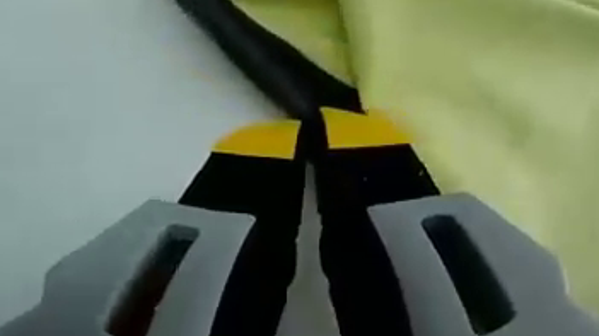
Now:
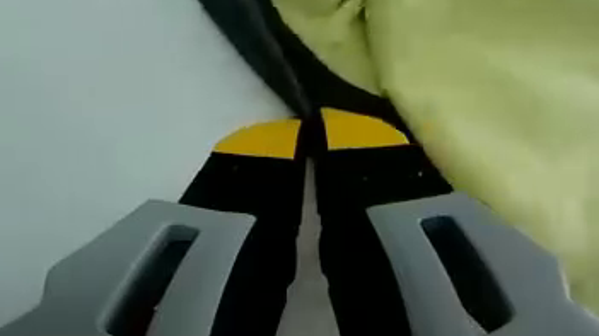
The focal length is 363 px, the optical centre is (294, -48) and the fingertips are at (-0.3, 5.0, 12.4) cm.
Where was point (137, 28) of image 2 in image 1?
[112, 33]
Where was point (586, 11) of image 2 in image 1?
[562, 28]
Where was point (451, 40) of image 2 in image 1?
[424, 52]
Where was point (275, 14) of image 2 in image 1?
[251, 23]
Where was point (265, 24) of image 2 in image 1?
[242, 32]
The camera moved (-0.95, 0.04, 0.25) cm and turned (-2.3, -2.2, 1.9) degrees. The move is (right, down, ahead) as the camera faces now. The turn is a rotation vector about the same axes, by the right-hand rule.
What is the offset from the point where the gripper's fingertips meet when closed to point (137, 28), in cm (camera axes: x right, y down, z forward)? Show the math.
In image 1: (112, 33)
Lens distortion: too large to triangulate
Depth ≈ 14.1 cm
Right of the camera ≈ -6.7 cm
Down from the camera ≈ 3.2 cm
Offset = (right, down, depth) - fingertips = (-6.7, 3.2, 14.1) - (-0.3, 5.0, 12.4) = (-6.4, -1.8, 1.7) cm
If I closed now, would that point be between the fingertips? no
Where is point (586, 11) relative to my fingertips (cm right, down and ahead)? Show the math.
In image 1: (562, 28)
Lens distortion: too large to triangulate
Depth ≈ 14.0 cm
Right of the camera ≈ 15.0 cm
Down from the camera ≈ 3.0 cm
Offset = (right, down, depth) - fingertips = (15.0, 3.0, 14.0) - (-0.3, 5.0, 12.4) = (15.3, -2.0, 1.6) cm
If I closed now, would that point be between the fingertips? no
